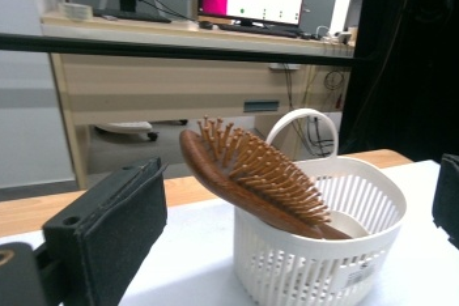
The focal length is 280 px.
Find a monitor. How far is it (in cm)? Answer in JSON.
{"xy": [272, 8], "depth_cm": 163.5}
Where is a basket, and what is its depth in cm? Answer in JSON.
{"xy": [294, 270], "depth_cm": 21.1}
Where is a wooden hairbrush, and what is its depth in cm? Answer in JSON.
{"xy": [245, 171], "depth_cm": 17.0}
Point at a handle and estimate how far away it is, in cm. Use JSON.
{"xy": [298, 113], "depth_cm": 26.5}
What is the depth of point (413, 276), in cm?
30.5
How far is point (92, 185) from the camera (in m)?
1.333
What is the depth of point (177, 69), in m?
1.264
